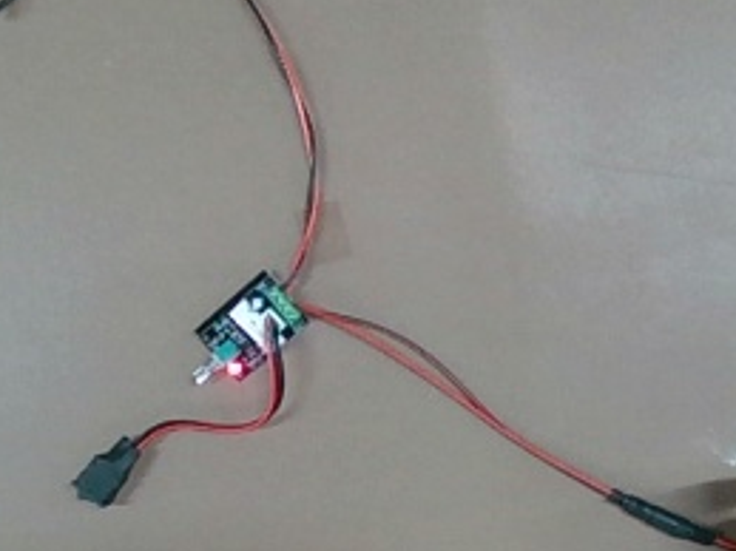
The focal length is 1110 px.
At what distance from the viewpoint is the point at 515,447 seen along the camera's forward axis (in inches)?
22.48

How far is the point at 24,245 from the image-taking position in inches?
23.44

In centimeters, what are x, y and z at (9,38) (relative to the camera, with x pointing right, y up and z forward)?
(-18.2, 11.9, 60.2)

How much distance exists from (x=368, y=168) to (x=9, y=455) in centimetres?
24.2

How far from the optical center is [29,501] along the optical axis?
1.929 feet

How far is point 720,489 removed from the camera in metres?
0.561

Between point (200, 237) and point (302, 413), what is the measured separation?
105 mm

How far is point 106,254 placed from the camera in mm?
592

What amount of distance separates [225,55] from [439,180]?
0.414ft

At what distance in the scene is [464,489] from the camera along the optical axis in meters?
0.572

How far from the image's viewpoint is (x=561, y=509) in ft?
1.861

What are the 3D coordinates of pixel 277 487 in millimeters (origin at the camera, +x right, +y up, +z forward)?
(-48, -112, 579)

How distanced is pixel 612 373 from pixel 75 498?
0.957 feet

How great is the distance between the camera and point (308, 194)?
58.6 centimetres

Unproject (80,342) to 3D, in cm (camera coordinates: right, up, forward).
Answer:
(-15.0, -3.7, 59.1)

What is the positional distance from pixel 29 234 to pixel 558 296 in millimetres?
277

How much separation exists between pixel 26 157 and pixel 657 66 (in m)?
0.328

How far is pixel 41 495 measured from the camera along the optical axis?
0.588m
